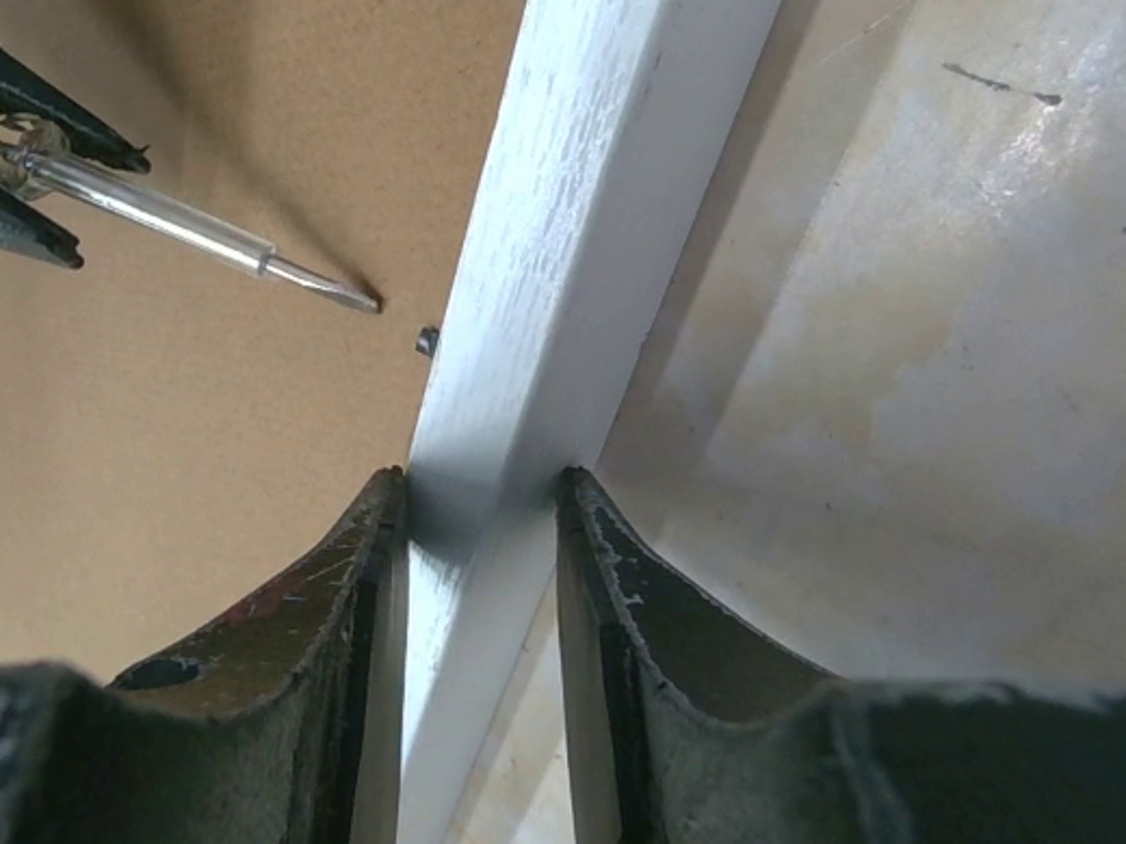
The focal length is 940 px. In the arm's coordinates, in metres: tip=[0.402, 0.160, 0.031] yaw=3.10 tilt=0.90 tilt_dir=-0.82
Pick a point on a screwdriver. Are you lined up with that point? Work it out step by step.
Screwdriver: at (14, 146)
Where the gripper would land, going straight down: (540, 466)
Offset right in the image ≈ -0.076 m
Offset up in the image ≈ 0.051 m
Image right, in the arm's axes = (cos(yaw), sin(yaw)) = (cos(3.10), sin(3.10)) = (-0.999, 0.042)
Image up, in the arm's axes = (-sin(yaw), cos(yaw)) = (-0.042, -0.999)
Move = offset right × image right + offset up × image up = -0.076 × (-0.999, 0.042) + 0.051 × (-0.042, -0.999) = (0.074, -0.054) m
Goal = tip + move = (0.402, 0.160) + (0.074, -0.054) = (0.476, 0.106) m
Length of the move = √(0.074² + (-0.054)²) = 0.092 m
Lined up (within 0.02 m)? 0.092 ≥ 0.02, so no
